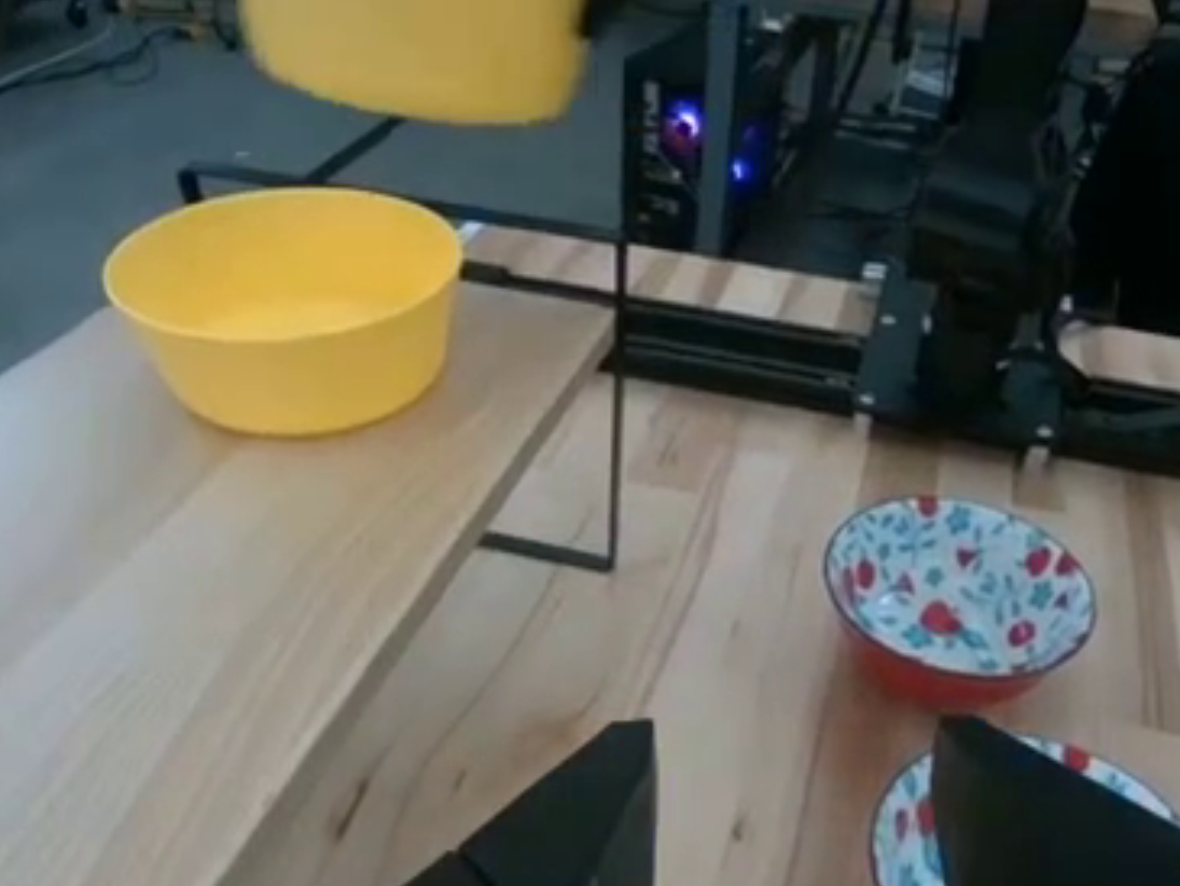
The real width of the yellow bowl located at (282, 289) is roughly 0.107 m.
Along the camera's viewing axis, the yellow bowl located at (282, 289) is 0.402 m out.
